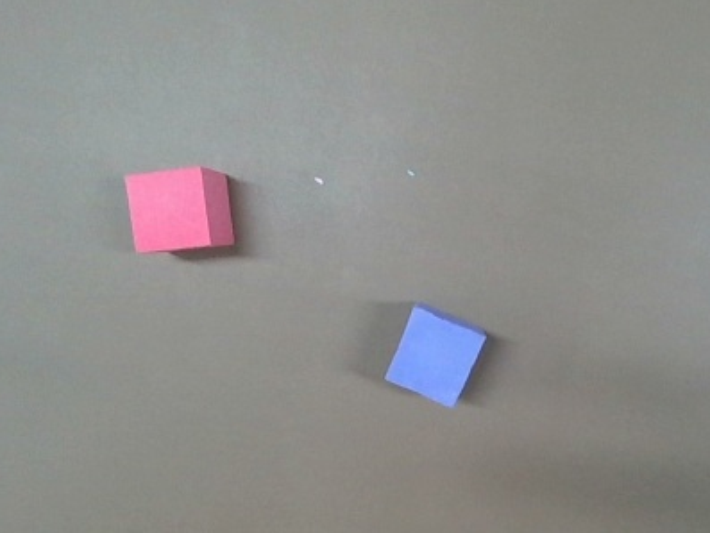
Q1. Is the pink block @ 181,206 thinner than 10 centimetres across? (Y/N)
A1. Y

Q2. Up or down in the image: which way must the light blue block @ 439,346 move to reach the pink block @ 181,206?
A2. up

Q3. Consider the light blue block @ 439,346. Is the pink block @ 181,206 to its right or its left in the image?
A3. left

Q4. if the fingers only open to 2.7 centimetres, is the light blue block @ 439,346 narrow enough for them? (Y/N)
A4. N

